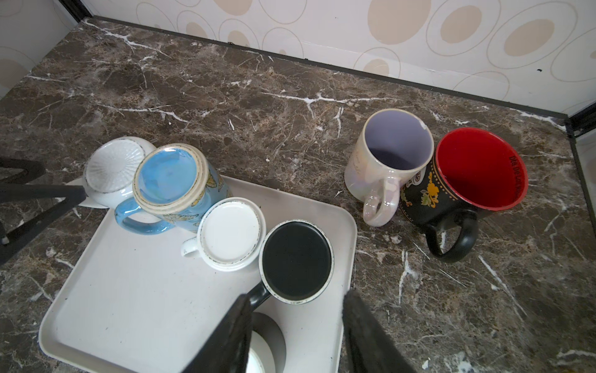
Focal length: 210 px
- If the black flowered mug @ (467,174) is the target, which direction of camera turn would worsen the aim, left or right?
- left
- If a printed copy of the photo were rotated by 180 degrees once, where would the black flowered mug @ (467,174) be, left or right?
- left
